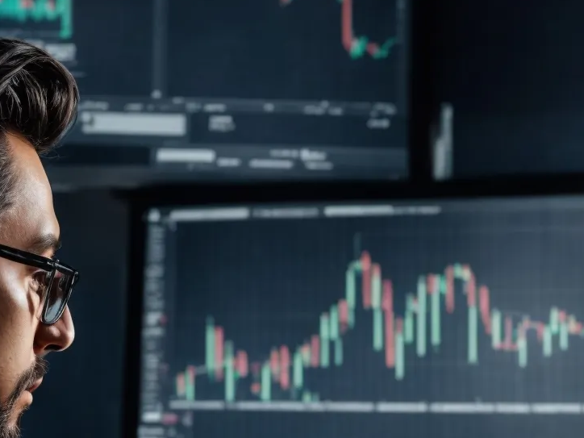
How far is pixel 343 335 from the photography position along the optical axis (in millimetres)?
1729

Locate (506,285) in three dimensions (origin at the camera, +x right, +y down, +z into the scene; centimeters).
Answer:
(28, 9, 171)

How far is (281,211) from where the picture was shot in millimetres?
1770

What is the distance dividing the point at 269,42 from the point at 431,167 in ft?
1.05

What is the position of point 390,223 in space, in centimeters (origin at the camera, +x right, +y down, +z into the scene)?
(13, 1, 175)

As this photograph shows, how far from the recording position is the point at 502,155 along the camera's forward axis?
2.02 m

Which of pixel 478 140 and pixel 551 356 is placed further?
pixel 478 140

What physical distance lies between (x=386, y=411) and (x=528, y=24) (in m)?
0.70

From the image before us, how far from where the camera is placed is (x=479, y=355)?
5.59 feet

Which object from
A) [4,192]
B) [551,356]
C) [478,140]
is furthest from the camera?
[478,140]

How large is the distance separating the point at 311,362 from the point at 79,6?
68 cm

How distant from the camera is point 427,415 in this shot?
1702 mm

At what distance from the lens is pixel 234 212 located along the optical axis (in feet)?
5.83

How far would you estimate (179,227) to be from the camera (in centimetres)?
178

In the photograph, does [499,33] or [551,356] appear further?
[499,33]

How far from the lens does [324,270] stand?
68.9 inches

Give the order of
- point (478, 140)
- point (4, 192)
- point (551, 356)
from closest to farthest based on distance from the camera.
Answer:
point (4, 192) → point (551, 356) → point (478, 140)

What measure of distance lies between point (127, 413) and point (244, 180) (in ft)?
1.32

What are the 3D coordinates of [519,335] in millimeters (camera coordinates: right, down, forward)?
(299, 156, 1699)

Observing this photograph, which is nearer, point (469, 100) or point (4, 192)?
point (4, 192)

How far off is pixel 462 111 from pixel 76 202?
0.63m

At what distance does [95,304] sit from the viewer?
1.88 metres

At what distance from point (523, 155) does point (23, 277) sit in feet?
3.62
